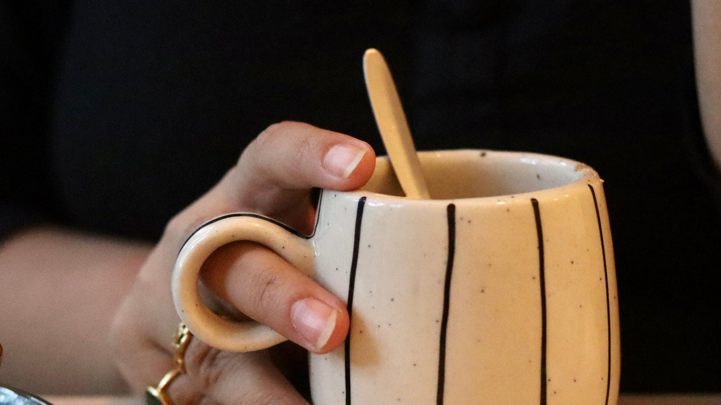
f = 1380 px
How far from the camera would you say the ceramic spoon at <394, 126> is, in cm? 38.1 cm
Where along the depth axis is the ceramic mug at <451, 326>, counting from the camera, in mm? 327 mm
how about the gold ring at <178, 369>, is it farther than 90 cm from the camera No
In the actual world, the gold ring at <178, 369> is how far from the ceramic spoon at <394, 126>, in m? 0.095 m
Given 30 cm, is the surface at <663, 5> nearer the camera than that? No
